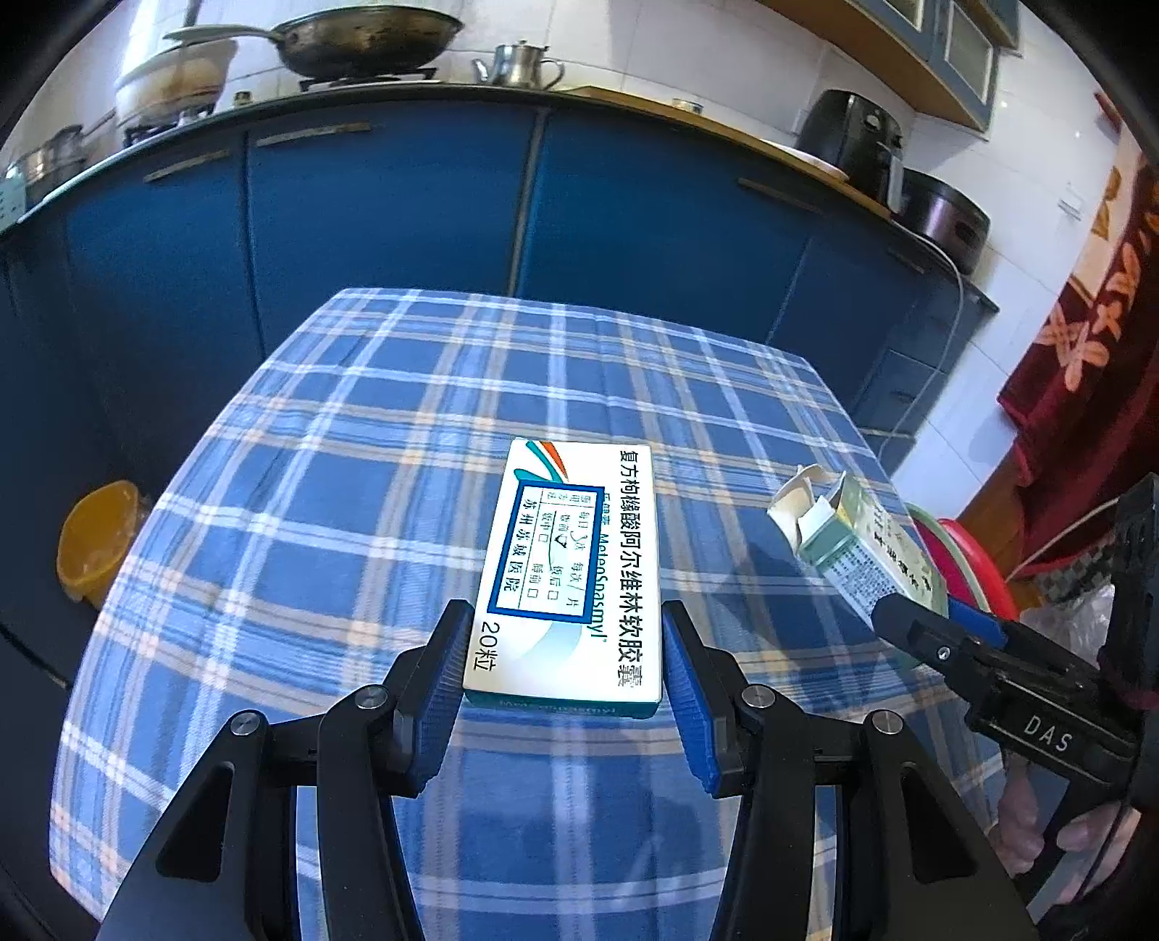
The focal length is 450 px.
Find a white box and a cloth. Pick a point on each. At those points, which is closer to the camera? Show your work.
White box: at (565, 635), depth ≈ 10.6 cm
Cloth: at (308, 547), depth ≈ 19.3 cm
Comparison: 10.6 < 19.3
Answer: white box
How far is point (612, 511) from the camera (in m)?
0.132
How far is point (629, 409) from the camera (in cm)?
32.2
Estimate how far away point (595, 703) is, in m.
0.096
